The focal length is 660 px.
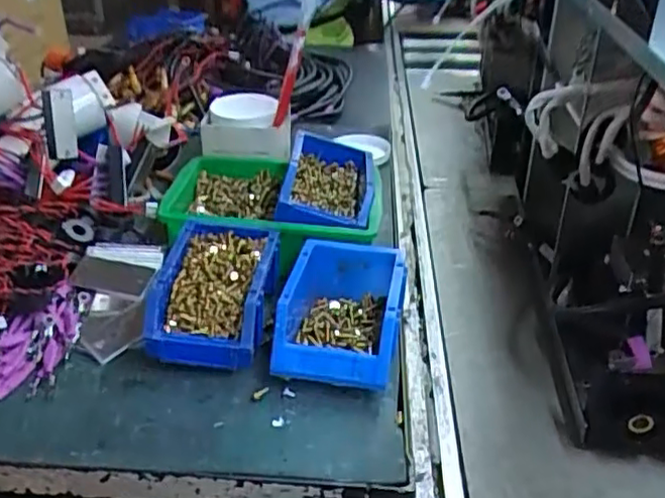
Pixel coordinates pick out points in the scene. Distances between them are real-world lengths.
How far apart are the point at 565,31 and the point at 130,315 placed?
0.64 metres

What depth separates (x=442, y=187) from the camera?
3.460ft

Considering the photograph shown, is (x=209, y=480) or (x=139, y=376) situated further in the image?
(x=139, y=376)

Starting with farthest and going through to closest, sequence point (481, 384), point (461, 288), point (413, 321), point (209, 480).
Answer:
point (461, 288), point (413, 321), point (481, 384), point (209, 480)

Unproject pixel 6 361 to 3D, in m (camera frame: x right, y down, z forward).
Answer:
(-0.300, 0.103, 0.607)

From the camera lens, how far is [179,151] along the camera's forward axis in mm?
973

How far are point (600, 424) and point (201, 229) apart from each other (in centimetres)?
42.5

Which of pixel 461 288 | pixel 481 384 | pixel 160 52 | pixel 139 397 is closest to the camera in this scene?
pixel 139 397

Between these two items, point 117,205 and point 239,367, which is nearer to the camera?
point 239,367

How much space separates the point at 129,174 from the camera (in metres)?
0.86

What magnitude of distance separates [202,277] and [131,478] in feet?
0.66

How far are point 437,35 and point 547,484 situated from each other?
151.7cm

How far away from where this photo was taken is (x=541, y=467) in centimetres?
57.0

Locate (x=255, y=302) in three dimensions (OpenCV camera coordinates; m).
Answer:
(-0.071, 0.050, 0.609)

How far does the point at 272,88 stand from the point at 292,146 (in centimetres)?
46.8

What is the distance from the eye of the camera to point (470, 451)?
1.878 ft

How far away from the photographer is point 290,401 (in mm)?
585

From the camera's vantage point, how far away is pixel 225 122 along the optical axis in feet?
2.83

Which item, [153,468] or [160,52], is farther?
[160,52]

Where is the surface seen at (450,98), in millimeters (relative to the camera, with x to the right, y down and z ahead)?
(275, -351, 1529)

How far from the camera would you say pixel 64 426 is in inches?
22.10

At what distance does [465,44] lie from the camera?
1833 millimetres

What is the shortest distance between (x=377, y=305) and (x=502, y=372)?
0.476 feet
